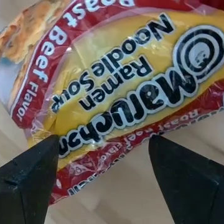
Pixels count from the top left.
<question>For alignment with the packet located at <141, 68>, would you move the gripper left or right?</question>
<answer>right</answer>
